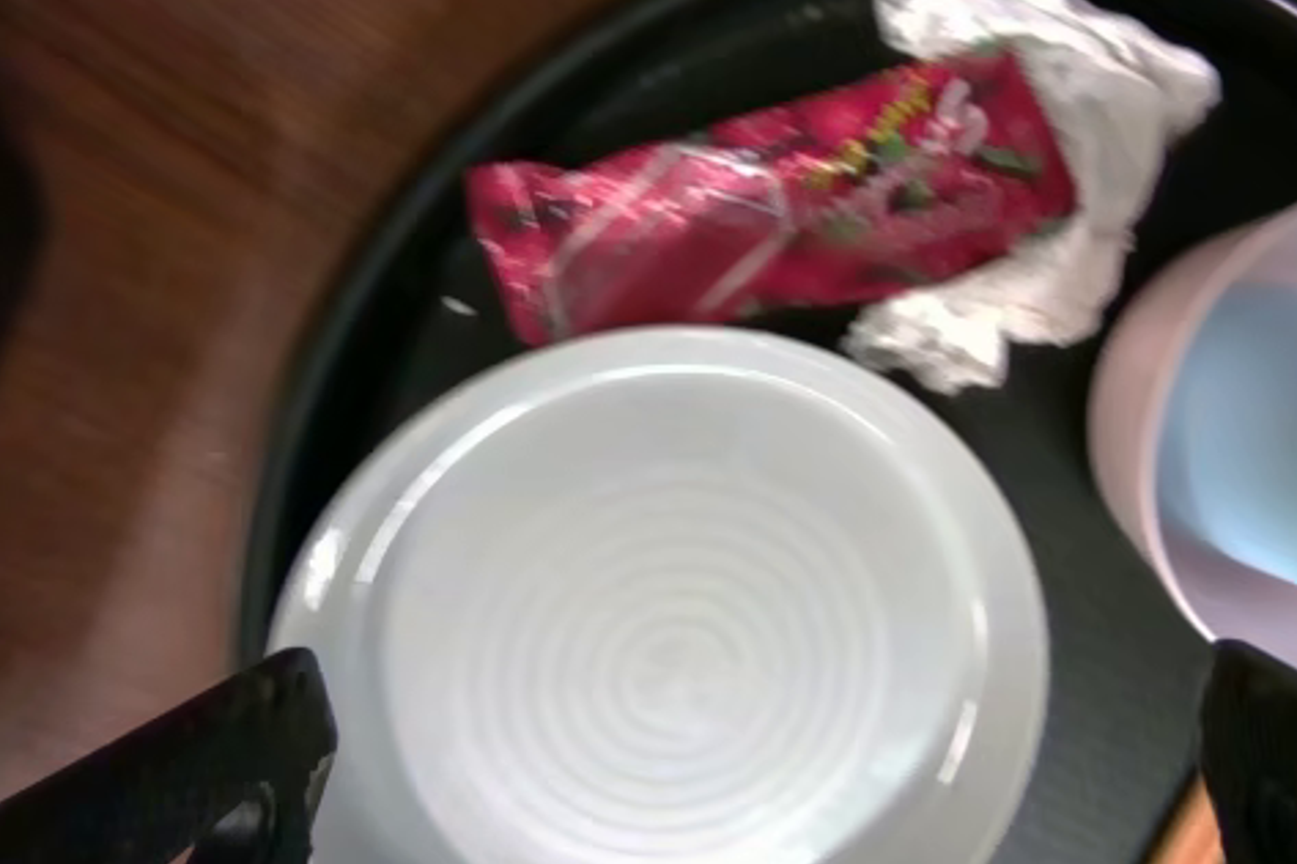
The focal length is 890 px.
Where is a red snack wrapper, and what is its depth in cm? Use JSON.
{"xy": [856, 193], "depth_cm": 20.7}
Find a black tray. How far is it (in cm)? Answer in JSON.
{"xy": [741, 34], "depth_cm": 21.1}
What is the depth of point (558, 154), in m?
0.207
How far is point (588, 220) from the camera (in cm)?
20.2
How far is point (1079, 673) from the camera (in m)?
0.258
